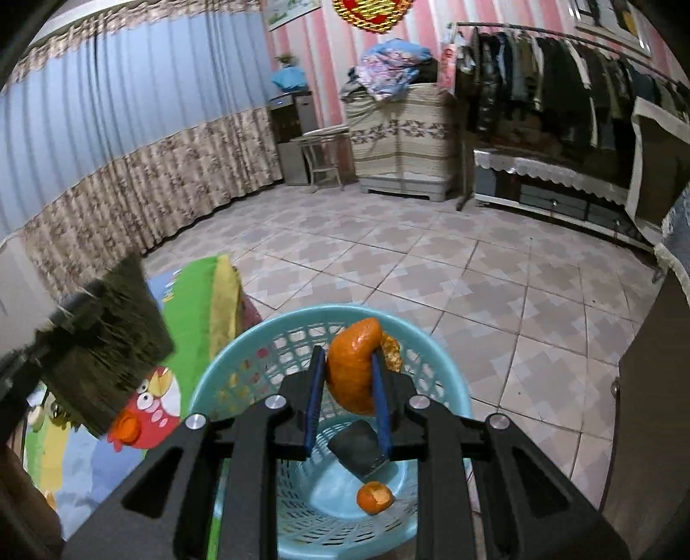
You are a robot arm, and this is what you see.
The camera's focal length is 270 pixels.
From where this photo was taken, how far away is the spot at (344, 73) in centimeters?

194.3

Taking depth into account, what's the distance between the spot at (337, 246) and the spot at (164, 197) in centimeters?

181.5

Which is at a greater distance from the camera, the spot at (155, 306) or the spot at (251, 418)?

spot at (155, 306)

